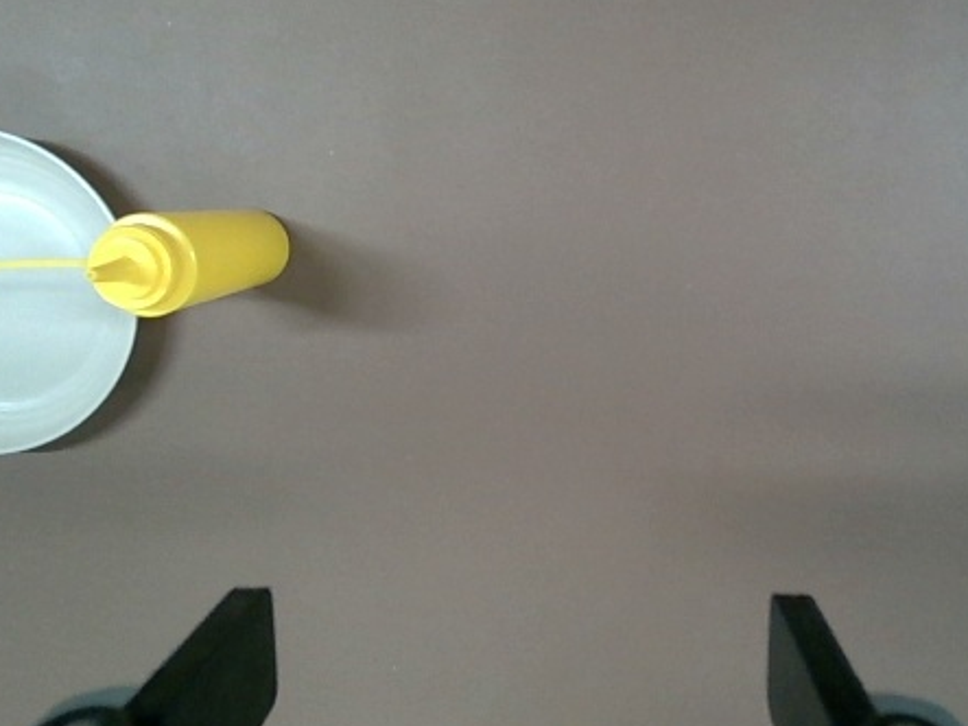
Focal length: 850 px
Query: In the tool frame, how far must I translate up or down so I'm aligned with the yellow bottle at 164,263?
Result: up: 5.3 centimetres
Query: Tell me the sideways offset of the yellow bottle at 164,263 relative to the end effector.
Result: left: 17.6 centimetres
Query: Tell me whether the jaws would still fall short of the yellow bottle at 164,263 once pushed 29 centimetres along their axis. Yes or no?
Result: no
